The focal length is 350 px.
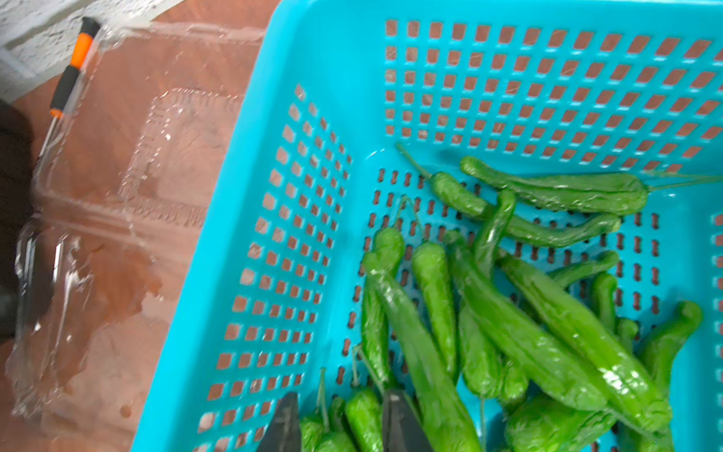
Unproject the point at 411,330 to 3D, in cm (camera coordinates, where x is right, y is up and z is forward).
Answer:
(2.6, -5.0, 18.6)

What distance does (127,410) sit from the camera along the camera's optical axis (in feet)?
0.737

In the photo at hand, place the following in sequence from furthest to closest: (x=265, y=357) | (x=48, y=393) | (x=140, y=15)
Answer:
1. (x=140, y=15)
2. (x=48, y=393)
3. (x=265, y=357)

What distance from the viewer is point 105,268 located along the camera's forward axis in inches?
9.91

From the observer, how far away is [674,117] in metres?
0.167

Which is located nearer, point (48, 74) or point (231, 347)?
point (231, 347)

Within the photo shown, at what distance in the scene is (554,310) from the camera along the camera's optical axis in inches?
6.70

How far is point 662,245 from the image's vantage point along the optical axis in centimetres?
20.1

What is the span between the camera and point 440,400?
16.9cm

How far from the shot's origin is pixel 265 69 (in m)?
0.151

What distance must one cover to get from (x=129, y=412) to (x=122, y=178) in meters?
0.157

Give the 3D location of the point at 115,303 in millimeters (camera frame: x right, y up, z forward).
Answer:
(-173, -50, 244)

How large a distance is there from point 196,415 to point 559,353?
149 mm

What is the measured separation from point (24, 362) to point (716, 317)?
412 millimetres

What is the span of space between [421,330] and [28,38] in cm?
42.3

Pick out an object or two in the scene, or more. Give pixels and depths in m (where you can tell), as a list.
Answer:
- orange-and-black screwdriver (76, 64)
- empty container (141, 206): 0.261 m

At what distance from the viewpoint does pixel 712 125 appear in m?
0.165
